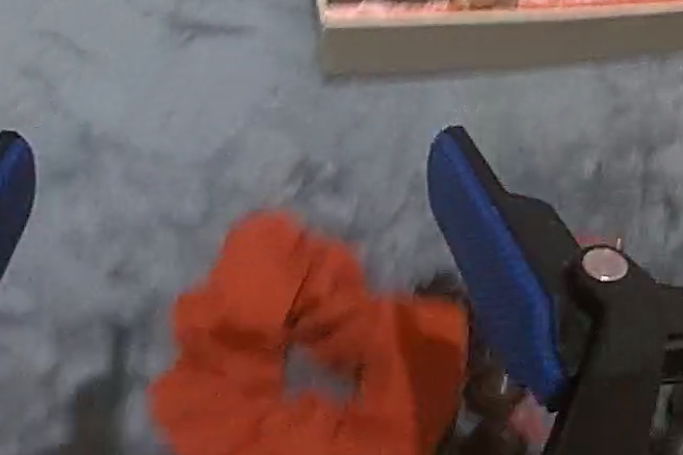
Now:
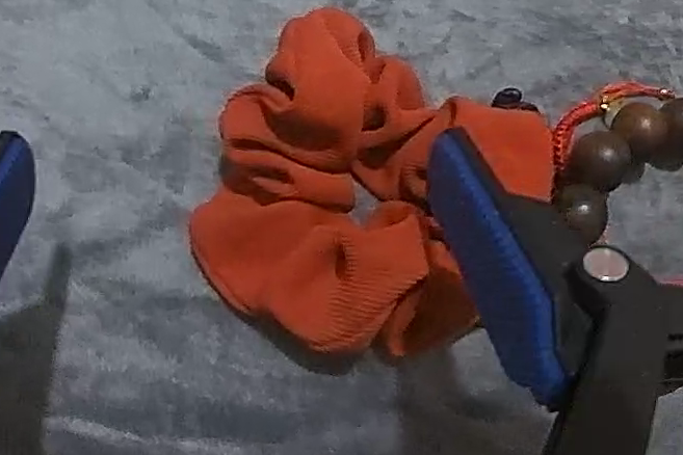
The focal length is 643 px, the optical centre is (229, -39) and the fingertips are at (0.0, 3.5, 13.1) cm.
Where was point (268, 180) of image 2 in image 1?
[214, 362]
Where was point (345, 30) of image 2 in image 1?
[283, 237]
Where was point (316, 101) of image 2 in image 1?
[245, 310]
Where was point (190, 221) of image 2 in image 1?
[152, 390]
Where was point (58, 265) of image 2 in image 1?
[48, 417]
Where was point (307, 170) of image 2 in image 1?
[243, 359]
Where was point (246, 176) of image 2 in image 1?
[197, 356]
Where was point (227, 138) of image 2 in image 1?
[180, 326]
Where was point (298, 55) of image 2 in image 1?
[233, 269]
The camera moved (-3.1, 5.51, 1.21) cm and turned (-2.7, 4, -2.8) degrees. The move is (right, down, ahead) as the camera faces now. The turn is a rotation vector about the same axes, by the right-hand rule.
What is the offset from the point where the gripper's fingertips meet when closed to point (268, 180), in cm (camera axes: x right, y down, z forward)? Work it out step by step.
Match in image 1: (214, 362)
Lens distortion: too large to triangulate
Estimated depth ≈ 15.3 cm
Right of the camera ≈ 1.0 cm
Down from the camera ≈ 5.4 cm
Offset = (right, down, depth) − fingertips = (1.0, 5.4, 15.3) − (0.0, 3.5, 13.1) = (1.0, 1.9, 2.2) cm
Would the fingertips close on that exact spot? no
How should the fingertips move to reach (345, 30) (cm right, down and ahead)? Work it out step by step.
Match in image 1: (283, 237)
Lens distortion: too large to triangulate
Estimated depth ≈ 16.7 cm
Right of the camera = (x − centre x) × depth ÷ focal length = (345 − 229) × 16.7 ÷ 643 = 3.0 cm
Down from the camera = (y − centre y) × depth ÷ focal length = (30 − (-39)) × 16.7 ÷ 643 = 1.8 cm
Offset = (right, down, depth) − fingertips = (3.0, 1.8, 16.7) − (0.0, 3.5, 13.1) = (3.0, -1.7, 3.6) cm
Would the fingertips close on that exact spot? no
